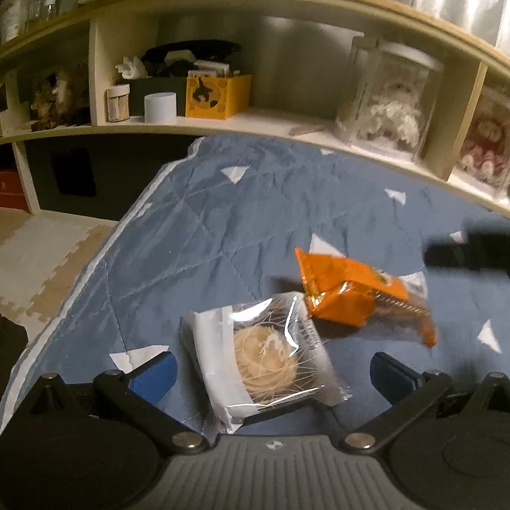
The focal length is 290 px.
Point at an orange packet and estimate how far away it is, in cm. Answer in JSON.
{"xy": [345, 291], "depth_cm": 18.8}
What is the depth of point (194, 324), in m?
0.172
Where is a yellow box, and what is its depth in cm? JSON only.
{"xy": [212, 98], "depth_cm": 47.4}
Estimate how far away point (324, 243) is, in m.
0.278
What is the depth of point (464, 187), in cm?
45.4
